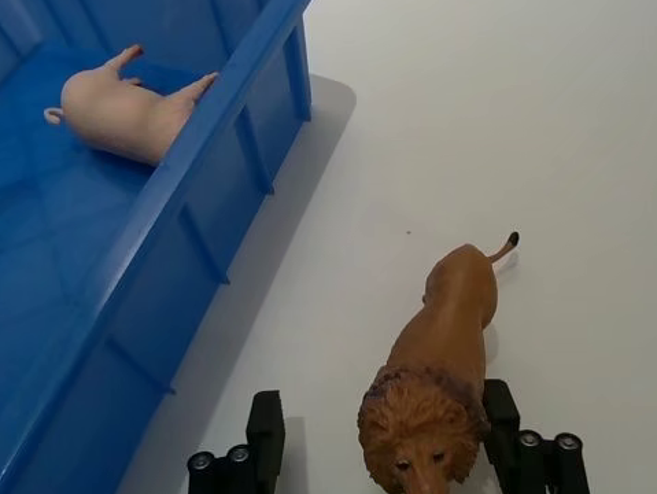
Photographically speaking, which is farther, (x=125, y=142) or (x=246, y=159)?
(x=125, y=142)

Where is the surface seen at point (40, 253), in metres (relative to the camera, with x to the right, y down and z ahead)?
(-0.119, 0.003, 0.232)

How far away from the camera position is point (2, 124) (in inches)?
10.78

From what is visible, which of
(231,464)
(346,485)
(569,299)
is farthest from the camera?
(569,299)

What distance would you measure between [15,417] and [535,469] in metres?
0.128

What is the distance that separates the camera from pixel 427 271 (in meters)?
0.218

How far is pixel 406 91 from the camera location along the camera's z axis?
276 millimetres

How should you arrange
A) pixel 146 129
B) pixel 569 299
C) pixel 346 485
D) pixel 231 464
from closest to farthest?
pixel 231 464 → pixel 346 485 → pixel 569 299 → pixel 146 129

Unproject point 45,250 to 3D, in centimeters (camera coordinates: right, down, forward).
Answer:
(-11.7, 0.2, 23.3)

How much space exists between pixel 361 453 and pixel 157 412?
74 mm

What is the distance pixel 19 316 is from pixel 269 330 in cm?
9.8

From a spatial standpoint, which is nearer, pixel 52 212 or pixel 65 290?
pixel 65 290

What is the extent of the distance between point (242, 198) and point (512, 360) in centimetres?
12.2

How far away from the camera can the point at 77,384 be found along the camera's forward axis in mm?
136

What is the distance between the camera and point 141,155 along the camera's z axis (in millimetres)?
238

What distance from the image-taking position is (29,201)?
24.7 centimetres

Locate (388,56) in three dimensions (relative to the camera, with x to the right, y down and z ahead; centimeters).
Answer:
(3.3, -10.2, 29.1)

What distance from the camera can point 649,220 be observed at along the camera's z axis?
0.729 feet

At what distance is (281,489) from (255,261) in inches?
3.55

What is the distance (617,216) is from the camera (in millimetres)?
224

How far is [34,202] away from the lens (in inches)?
9.70

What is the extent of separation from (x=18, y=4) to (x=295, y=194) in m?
0.177

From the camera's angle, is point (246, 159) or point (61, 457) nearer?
point (61, 457)
